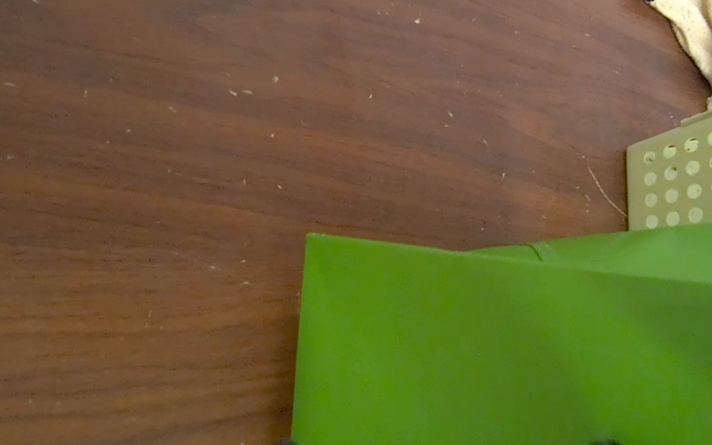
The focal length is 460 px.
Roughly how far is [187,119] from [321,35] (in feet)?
0.250

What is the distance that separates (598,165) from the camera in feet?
1.011

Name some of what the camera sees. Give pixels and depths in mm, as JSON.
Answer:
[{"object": "beige sock", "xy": [699, 16], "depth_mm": 364}, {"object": "pale green perforated basket", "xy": [705, 172], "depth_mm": 258}]

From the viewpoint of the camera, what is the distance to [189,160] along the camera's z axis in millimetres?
206

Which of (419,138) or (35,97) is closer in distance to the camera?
(35,97)

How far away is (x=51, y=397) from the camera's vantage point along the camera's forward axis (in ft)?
0.598

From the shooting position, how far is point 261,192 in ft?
0.707

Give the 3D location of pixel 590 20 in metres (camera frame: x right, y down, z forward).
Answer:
(0.184, -0.148, 0.324)

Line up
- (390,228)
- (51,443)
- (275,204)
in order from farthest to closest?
(390,228)
(275,204)
(51,443)

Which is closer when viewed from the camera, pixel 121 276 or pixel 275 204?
pixel 121 276

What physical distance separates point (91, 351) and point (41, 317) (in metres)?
0.020

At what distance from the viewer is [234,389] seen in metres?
0.203

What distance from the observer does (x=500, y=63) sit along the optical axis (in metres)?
0.281

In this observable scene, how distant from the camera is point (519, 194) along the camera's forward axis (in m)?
0.275

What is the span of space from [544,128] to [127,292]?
247 millimetres

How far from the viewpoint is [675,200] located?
10.89 inches

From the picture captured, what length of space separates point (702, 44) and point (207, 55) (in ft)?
1.389

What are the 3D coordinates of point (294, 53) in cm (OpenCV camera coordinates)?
(-2.8, -7.7, 22.9)
